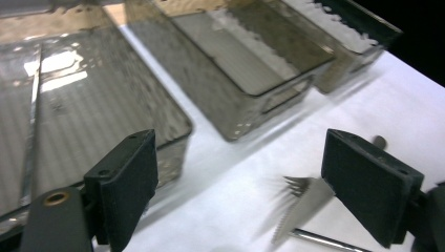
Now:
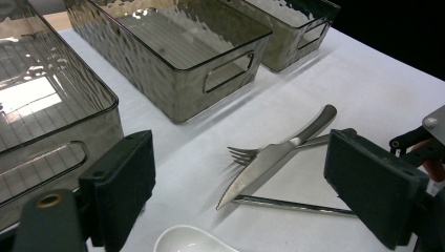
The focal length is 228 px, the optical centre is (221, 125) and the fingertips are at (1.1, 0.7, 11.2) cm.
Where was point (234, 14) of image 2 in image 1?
[295, 32]
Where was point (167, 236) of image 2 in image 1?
out of view
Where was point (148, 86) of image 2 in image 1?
[204, 100]
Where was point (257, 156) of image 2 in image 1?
[309, 189]
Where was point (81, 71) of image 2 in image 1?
[146, 81]
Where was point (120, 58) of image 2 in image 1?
[177, 66]
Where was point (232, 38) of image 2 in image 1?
[287, 55]
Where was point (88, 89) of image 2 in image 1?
[150, 99]
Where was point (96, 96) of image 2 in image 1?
[160, 108]
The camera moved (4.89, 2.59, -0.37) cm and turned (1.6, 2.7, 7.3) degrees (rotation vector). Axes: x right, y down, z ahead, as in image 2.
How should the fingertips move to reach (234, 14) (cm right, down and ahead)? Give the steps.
Same point in image 1: (295, 32)
Lens distortion: small
Without the rotation = (295, 32) rotated by (-1.6, -2.7, -7.3) degrees = (271, 33)
Shift in x = 271 - 234 = 37 px
Pixels from centre = 271 - 221 = 50 px
Depth = (focal length * move right - pixels from centre * move ahead) / shift = (228 * 4.89 - 50 * (-0.37)) / 37 = (1114.92 - (-18.5)) / 37 = 1133.42 / 37 = 30.6 cm
Right of the camera ≈ 1.8 cm
Down from the camera ≈ -15.0 cm
Offset = (right, down, depth) - fingertips = (1.8, -15.0, 30.6) - (1.1, 0.7, 11.2) = (0.7, -15.7, 19.4) cm
Between the fingers? no
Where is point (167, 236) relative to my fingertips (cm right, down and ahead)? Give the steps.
Same point in image 1: out of view, so can't triangulate
Estimated depth ≈ 17.1 cm
Right of the camera = (x - centre x) * depth / focal length = (167 - 221) * 17.1 / 228 = -4.1 cm
Down from the camera = (y - centre y) * depth / focal length = (236 - 125) * 17.1 / 228 = 8.3 cm
Offset = (right, down, depth) - fingertips = (-4.1, 8.3, 17.1) - (1.1, 0.7, 11.2) = (-5.2, 7.6, 5.9) cm
Between the fingers? no
